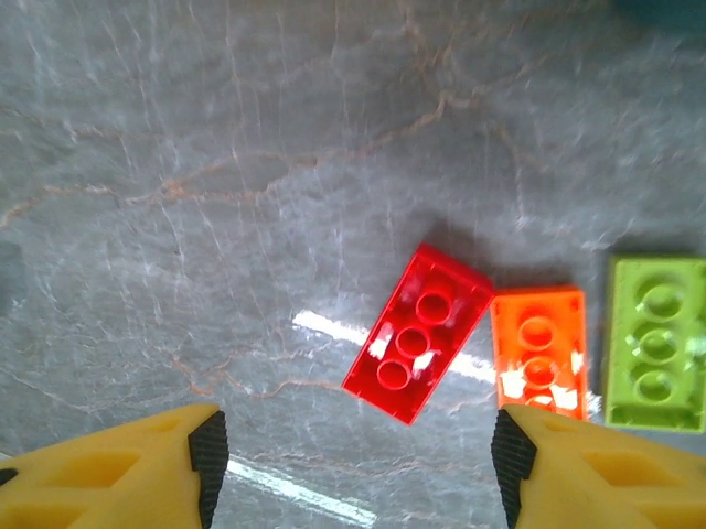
gripper close to the lime brick at <659, 343>: should it move right or left to line up?

Right.

Right or left: which way would the orange brick at <539, 351> need to move to be horizontally centred in the frame?

Left.

If the red brick at <419, 334> stays put, which way does the orange brick at <539, 351> go to reach it, right or left?

Left.

Is a 50 millimetres forward movement of the gripper going to undershoot the red brick at <419, 334> with the fingertips?

Yes.

After a forward step of 25 millimetres, would the gripper's fingertips sit beyond the orange brick at <539, 351>?

No.

